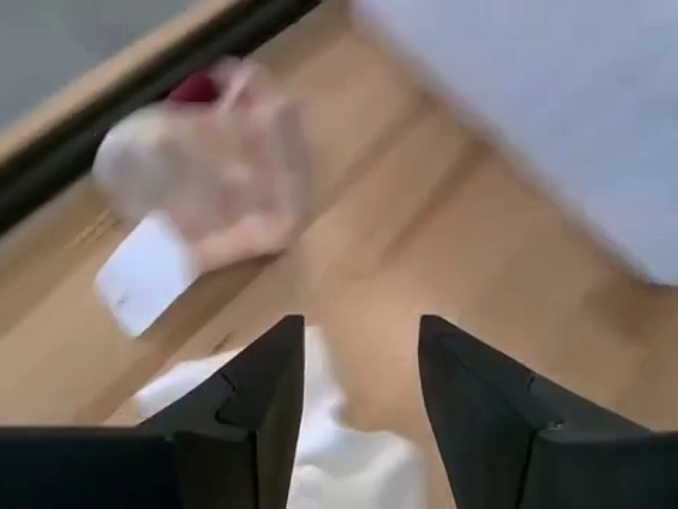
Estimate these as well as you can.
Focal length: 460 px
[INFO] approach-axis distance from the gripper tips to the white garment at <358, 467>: 0.06 m
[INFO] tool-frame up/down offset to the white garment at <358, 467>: 0.10 m down
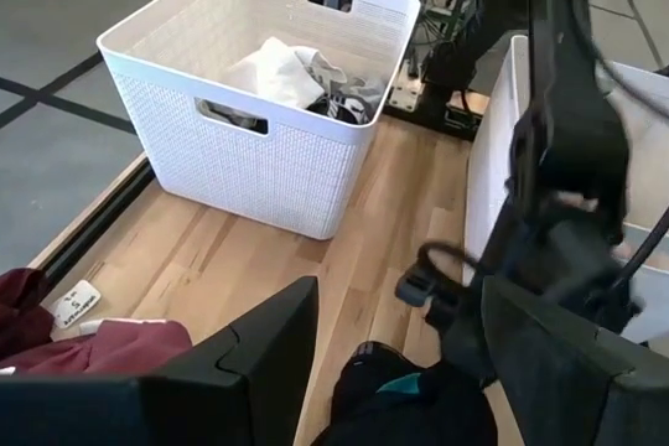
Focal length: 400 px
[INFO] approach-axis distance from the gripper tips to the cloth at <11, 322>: 0.20 m
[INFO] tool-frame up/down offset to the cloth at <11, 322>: 0.15 m down
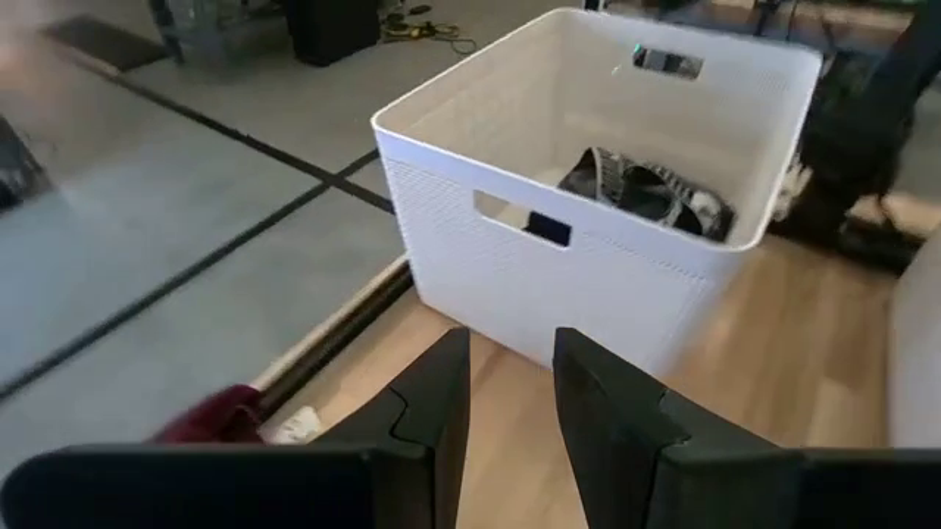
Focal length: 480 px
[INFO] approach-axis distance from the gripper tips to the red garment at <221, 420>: 0.19 m
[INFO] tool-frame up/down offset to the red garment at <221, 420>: 0.17 m down
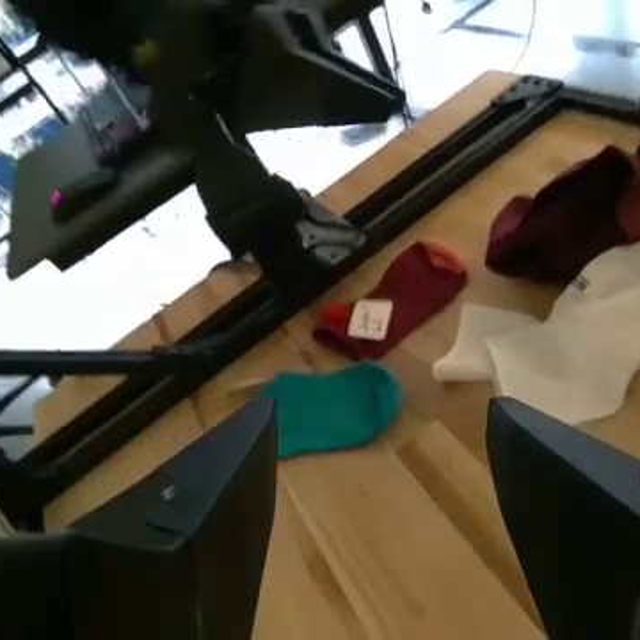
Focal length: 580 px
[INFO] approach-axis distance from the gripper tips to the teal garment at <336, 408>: 0.35 m
